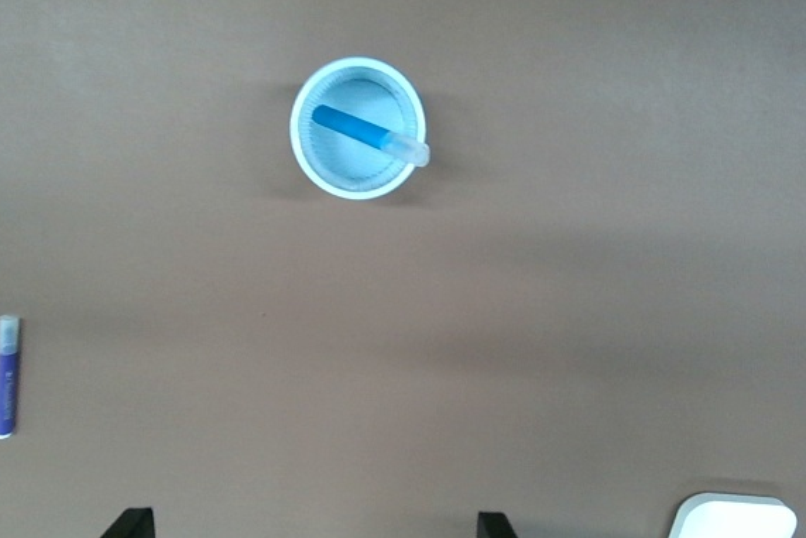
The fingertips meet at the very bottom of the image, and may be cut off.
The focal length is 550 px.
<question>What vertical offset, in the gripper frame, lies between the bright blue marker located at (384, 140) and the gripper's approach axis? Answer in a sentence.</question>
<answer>In the end effector frame, the vertical misalignment between the approach axis and the bright blue marker located at (384, 140) is 6.4 inches up.</answer>
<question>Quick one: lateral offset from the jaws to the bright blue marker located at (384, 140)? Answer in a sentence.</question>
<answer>Laterally, the bright blue marker located at (384, 140) lies away from the gripper tips by 1.2 inches to the right.</answer>
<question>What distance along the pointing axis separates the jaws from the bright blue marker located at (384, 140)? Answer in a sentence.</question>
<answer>Moving straight along its axis, the tool tip reaches the level of the bright blue marker located at (384, 140) after 9.0 inches.</answer>
